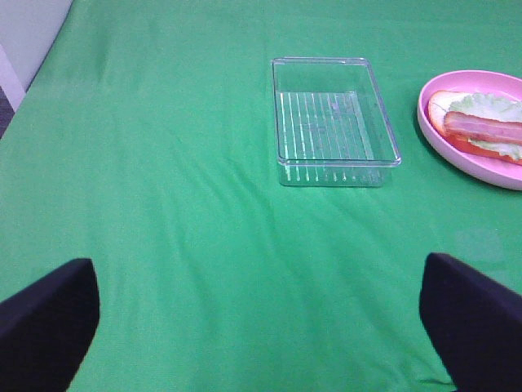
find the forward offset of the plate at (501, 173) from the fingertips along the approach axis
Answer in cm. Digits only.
32.0
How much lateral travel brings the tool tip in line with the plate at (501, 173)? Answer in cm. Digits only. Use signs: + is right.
+27.4
